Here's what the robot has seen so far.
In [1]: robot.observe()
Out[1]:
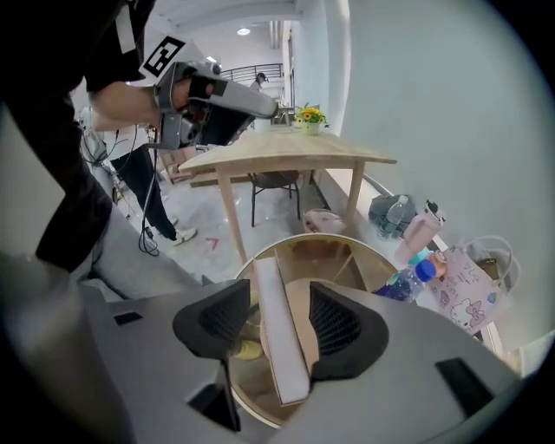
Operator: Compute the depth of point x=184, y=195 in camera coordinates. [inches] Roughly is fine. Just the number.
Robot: 71
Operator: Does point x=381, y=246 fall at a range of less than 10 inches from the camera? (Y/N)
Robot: N
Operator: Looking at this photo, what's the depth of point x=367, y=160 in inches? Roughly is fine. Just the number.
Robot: 14
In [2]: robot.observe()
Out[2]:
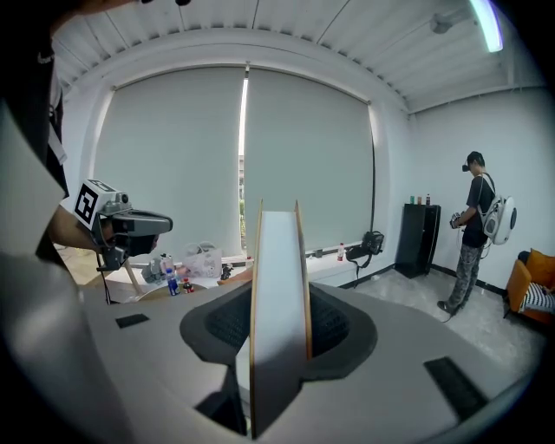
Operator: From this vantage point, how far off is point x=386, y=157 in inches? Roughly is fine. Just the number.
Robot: 53
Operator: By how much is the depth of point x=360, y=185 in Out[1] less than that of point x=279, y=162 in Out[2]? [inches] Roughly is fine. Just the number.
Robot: 25
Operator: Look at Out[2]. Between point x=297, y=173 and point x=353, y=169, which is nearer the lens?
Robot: point x=297, y=173
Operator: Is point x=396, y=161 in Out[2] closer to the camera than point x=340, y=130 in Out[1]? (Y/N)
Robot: N
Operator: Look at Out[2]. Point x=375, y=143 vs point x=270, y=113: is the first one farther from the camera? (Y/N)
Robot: Y
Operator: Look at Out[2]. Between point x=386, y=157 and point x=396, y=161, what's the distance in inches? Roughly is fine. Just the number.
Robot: 7
